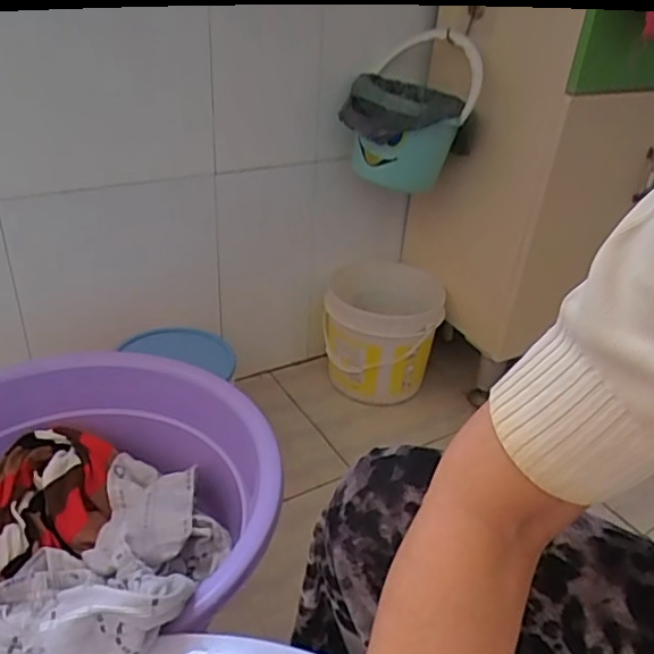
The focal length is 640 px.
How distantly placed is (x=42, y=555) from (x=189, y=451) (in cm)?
17.2

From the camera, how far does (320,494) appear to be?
38.17 inches

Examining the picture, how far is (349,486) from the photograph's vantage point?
1.213 ft

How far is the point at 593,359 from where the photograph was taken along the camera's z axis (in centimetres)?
25.5

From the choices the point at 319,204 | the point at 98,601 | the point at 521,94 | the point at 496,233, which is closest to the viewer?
the point at 98,601

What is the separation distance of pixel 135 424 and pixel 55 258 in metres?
0.56

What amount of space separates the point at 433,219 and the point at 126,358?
0.61 metres

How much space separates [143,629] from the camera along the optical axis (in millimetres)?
354

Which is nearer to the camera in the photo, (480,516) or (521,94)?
(480,516)

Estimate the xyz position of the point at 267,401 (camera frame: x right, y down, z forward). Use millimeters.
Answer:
(-109, 136, 1170)

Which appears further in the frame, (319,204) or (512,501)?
(319,204)

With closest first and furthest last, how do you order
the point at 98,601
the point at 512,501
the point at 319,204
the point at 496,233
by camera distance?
1. the point at 512,501
2. the point at 98,601
3. the point at 496,233
4. the point at 319,204

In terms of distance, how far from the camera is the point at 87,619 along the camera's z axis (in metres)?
0.35

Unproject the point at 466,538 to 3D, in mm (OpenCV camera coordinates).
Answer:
(61, 94, 282)

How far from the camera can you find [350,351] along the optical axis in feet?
3.61

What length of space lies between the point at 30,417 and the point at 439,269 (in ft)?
2.38

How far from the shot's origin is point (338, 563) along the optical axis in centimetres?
36.8

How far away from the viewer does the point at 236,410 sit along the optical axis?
59.9cm

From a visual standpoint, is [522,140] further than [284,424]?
No

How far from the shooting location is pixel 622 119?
89.5 cm

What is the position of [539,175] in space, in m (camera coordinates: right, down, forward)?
(0.290, -0.207, 0.870)

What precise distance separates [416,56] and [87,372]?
0.70m

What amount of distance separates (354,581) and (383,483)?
6.1 centimetres
